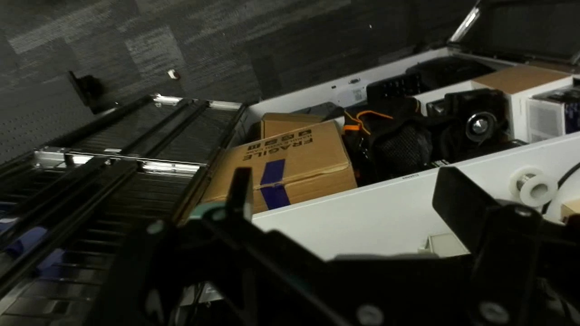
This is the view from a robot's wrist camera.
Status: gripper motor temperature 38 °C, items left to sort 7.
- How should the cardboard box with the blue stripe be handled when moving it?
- Lift it gently with support from underneath, and avoid dropping or crushing it.
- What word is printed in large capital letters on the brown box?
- FRAGILE
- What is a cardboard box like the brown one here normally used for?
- It is normally used for packing, storing or shipping items.
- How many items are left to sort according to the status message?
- There are 7 items left to sort.
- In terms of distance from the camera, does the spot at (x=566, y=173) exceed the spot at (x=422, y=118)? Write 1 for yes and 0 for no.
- 0
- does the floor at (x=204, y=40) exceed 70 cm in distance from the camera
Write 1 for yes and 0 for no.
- 1
